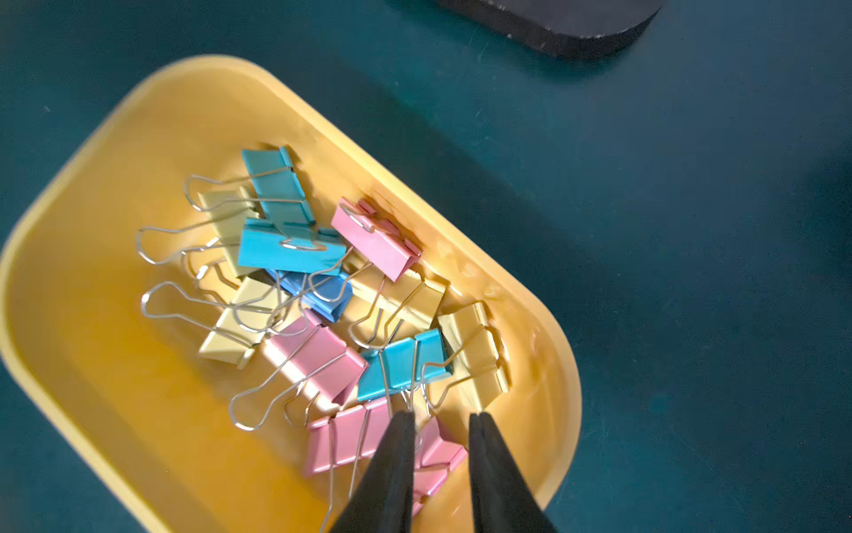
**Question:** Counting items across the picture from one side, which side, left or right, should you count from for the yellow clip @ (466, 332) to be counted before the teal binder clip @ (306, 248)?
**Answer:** Right.

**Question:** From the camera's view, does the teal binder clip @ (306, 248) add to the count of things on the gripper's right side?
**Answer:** No.

